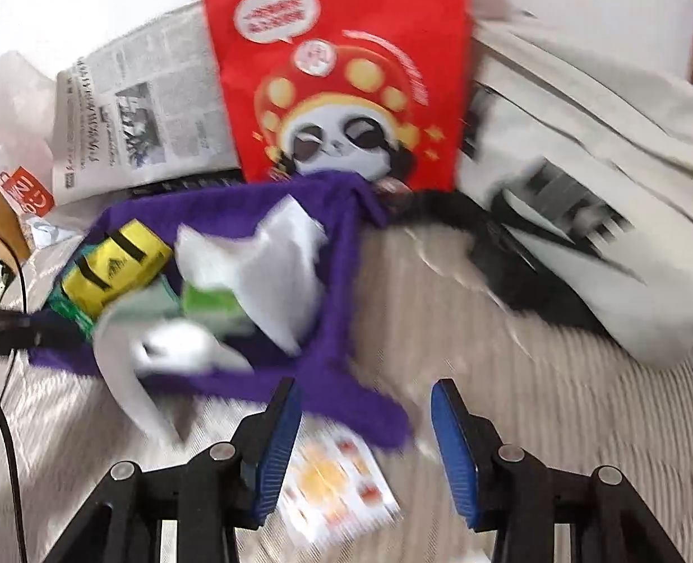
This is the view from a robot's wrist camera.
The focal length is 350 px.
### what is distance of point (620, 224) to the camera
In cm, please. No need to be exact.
17 cm.

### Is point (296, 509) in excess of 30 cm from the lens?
No.

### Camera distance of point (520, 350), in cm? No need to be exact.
23 cm.

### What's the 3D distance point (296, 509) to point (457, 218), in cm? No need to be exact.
28 cm.

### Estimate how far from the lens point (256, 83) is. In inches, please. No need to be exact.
11 in.

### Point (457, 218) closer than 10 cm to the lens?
No.

